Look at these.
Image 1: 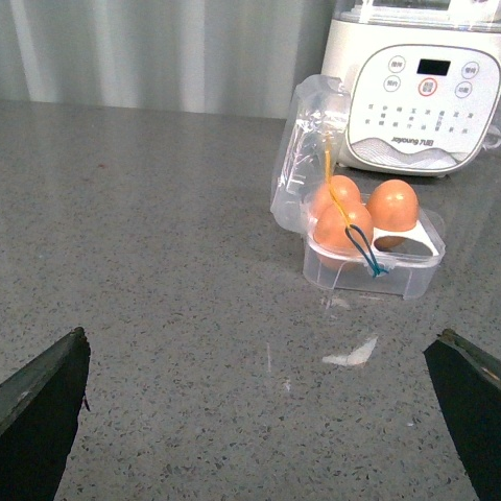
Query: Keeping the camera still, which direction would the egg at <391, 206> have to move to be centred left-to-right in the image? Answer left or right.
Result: Left
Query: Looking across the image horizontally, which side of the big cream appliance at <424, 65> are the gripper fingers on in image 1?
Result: Left
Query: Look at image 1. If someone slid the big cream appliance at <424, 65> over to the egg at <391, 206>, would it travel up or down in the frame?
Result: Down
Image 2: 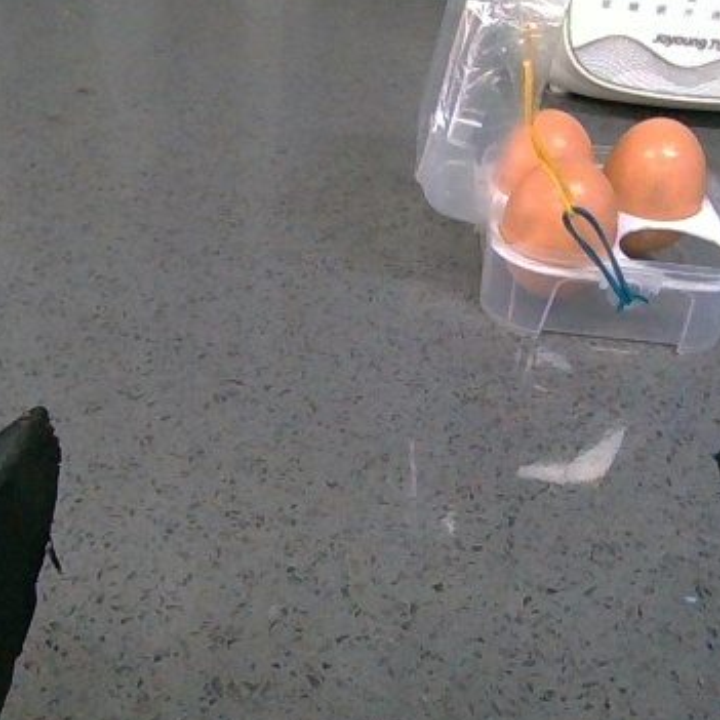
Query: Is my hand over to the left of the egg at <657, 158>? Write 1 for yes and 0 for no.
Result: 1
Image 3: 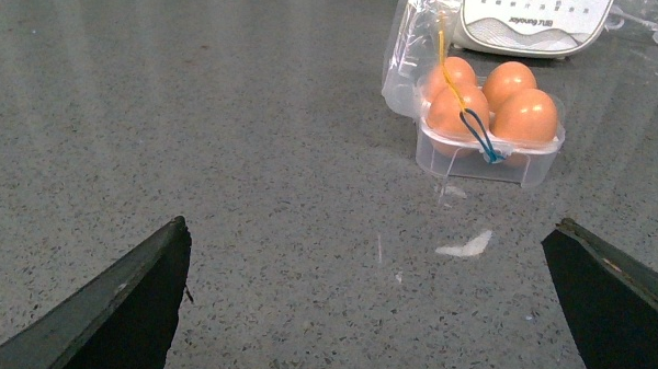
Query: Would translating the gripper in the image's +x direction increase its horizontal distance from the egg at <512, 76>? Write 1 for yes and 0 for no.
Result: 0
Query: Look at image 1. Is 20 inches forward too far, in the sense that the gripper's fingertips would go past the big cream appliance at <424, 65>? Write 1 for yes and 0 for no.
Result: 1
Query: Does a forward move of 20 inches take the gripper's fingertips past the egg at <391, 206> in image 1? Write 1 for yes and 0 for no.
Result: 1
